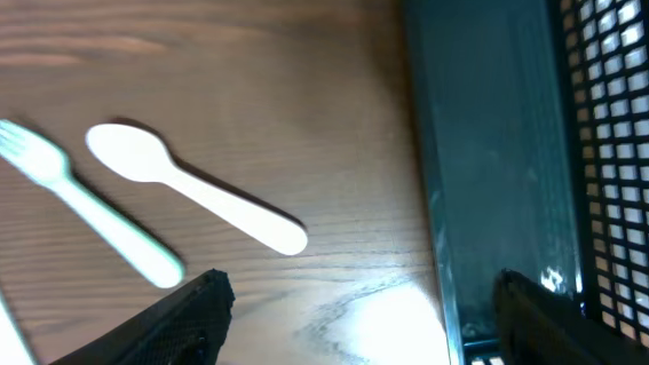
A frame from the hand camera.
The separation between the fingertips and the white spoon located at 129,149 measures 9in.
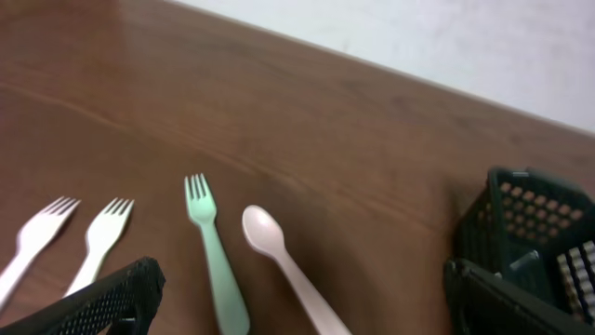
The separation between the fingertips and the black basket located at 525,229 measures 13in.
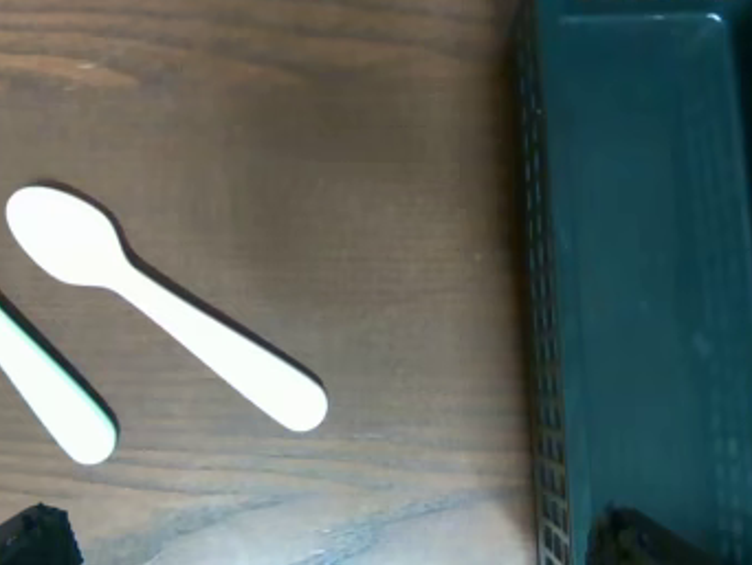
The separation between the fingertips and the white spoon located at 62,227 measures 10in.
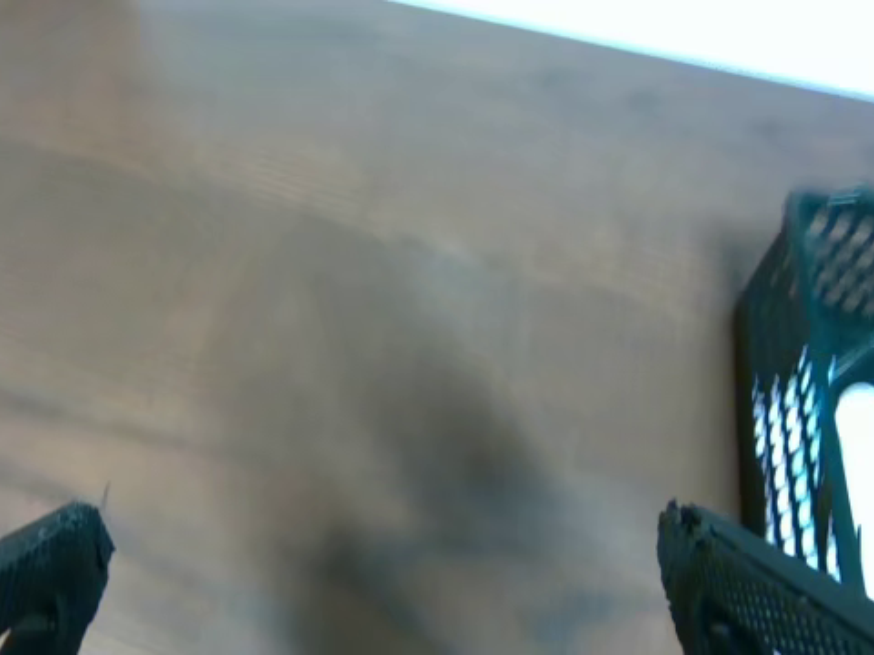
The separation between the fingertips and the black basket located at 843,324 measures 17in.
